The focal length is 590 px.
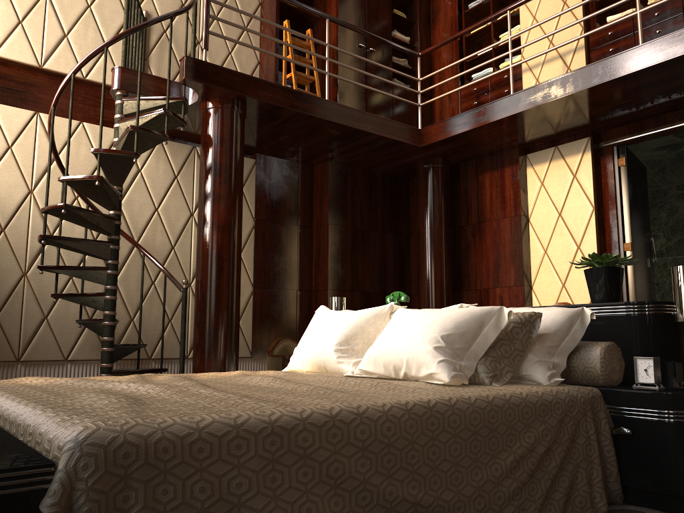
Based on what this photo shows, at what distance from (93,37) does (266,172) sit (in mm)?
1748

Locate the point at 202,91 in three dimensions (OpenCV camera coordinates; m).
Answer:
(-0.95, -1.13, 4.05)

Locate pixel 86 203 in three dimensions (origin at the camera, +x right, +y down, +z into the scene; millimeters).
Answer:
(-1838, -382, 4261)

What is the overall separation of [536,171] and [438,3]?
2.39 meters

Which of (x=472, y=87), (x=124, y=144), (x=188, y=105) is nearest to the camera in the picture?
(x=124, y=144)

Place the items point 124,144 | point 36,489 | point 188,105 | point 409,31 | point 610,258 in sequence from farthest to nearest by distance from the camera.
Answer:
point 409,31 → point 188,105 → point 124,144 → point 610,258 → point 36,489

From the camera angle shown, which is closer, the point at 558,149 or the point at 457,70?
the point at 558,149

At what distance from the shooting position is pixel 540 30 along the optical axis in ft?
17.1

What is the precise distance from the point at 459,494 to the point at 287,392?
0.49 metres

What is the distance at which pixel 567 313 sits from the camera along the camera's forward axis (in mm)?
2089

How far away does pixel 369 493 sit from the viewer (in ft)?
4.12

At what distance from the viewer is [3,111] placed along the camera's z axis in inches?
162

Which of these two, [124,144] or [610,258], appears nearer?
[610,258]

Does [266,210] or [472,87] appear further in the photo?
[472,87]

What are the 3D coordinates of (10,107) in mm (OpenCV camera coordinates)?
(-2318, -1044, 4141)

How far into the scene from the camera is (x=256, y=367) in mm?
5135

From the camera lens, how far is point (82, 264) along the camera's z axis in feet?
13.8

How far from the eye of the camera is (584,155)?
4770 millimetres

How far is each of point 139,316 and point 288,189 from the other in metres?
1.90

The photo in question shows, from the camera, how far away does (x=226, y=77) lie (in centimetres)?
404

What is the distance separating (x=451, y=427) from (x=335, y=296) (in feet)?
13.1

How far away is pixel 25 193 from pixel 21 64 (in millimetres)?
947

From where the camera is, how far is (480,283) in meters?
5.36
